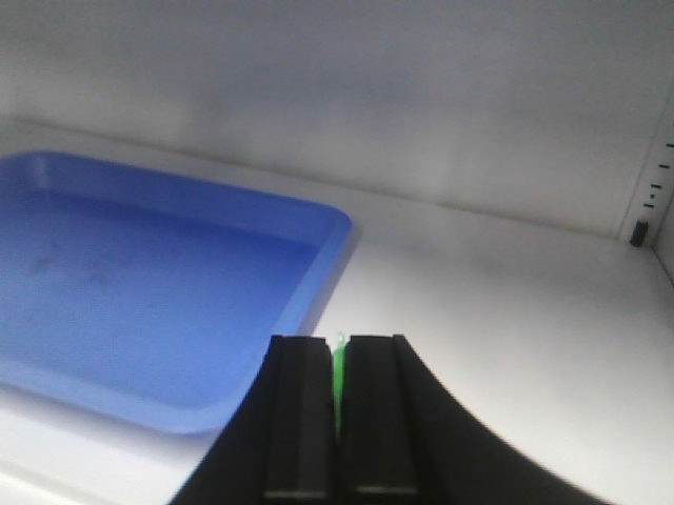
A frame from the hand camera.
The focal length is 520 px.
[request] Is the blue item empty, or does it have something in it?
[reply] It looks empty
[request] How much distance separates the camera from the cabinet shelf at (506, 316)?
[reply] 15.1 inches
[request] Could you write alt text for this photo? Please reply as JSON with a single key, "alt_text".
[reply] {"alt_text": "Black gripper fingers with a sliver of green between them, in front of a blue tray on a white surface."}
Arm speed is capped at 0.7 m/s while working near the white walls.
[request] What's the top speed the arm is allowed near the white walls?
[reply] 0.7 m/s
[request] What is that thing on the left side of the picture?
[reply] It is a shallow blue tray with rounded corners and a raised rim.
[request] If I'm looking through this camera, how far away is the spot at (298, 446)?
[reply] 3.1 inches
